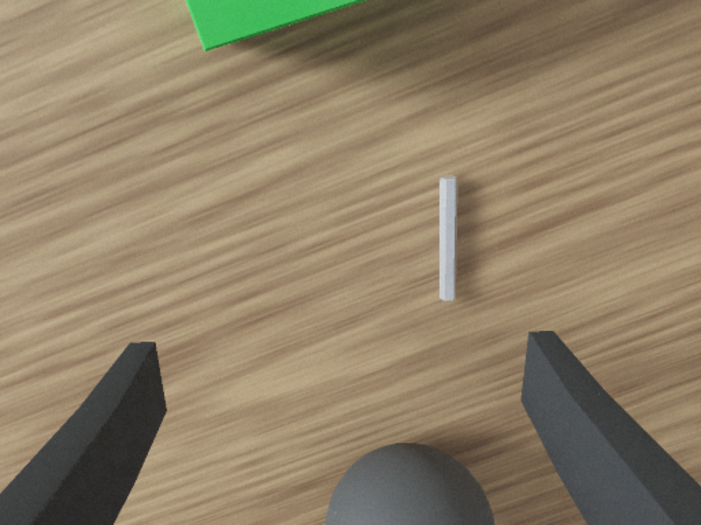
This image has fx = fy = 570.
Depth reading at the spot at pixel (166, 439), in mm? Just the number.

240

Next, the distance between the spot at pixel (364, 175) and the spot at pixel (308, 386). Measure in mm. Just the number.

91

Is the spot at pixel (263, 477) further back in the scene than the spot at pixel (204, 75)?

yes

